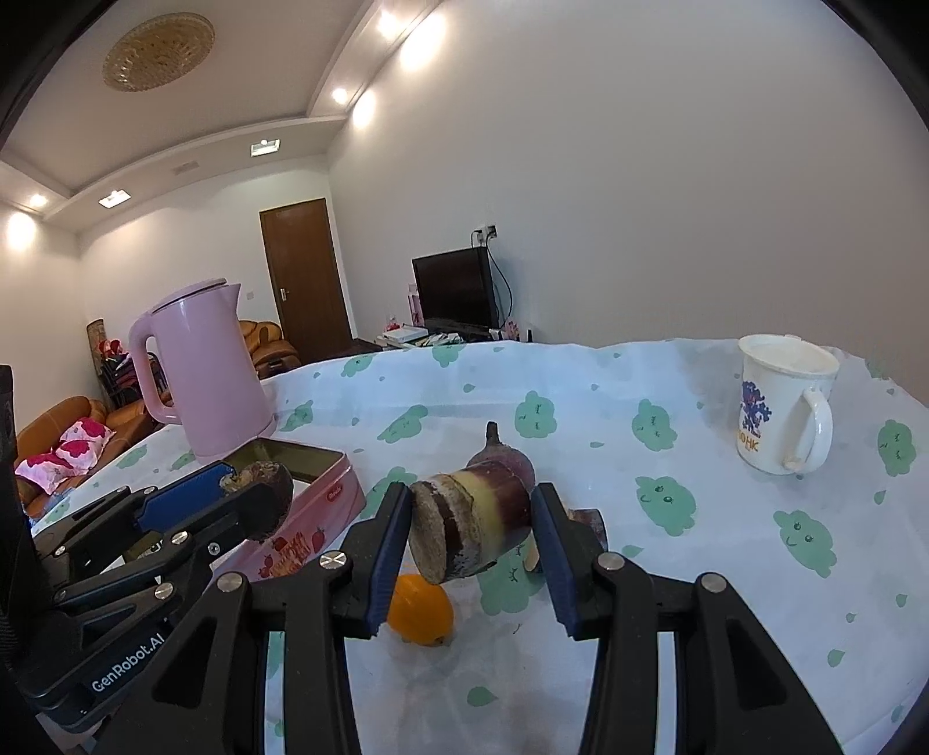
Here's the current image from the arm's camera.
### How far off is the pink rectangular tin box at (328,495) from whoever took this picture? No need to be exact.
It's roughly 0.24 m from the lens.

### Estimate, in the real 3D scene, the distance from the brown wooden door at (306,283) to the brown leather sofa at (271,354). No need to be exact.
1.30 m or so.

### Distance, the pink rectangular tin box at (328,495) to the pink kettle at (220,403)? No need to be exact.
Just about 0.26 m.

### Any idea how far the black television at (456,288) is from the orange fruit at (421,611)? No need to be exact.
I get 1.96 m.

